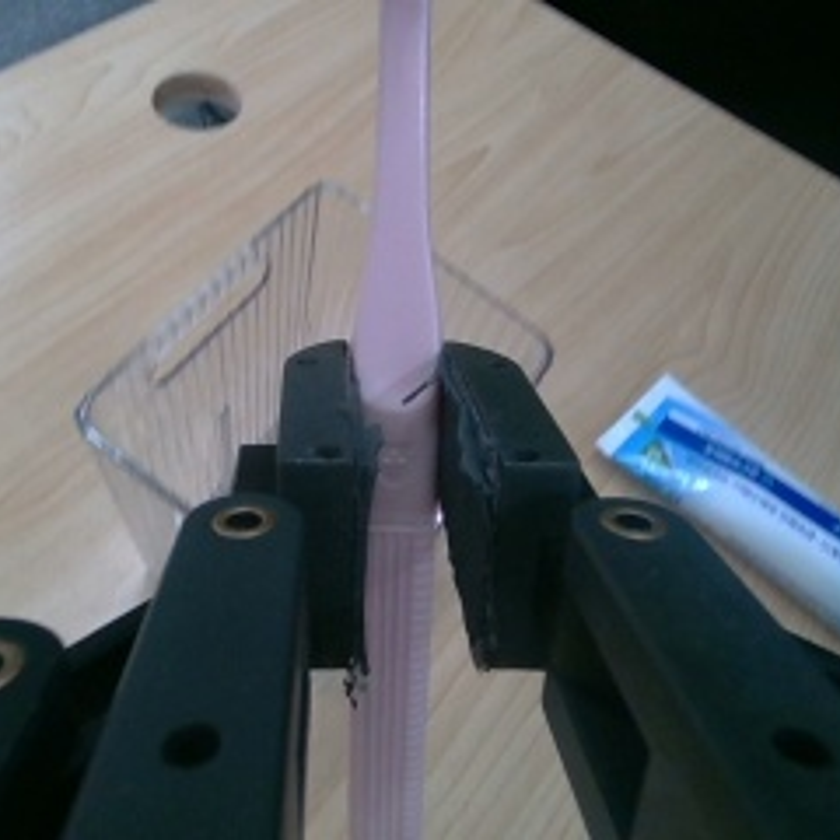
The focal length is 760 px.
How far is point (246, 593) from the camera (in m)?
0.07
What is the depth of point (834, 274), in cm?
41.7
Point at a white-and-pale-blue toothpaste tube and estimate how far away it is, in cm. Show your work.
Position in the image: (670, 442)
Edge pixels: (767, 574), (823, 502)
Apparent span = sqrt((823 - 767)**2 + (574 - 502)**2) = 91 px
Actual span ~ 3.7 cm
Distance = focal length * actual span / apparent span = 760 * 3.7 / 91 = 30.9 cm
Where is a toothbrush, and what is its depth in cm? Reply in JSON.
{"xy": [393, 337], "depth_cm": 10.6}
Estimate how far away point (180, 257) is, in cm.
36.1
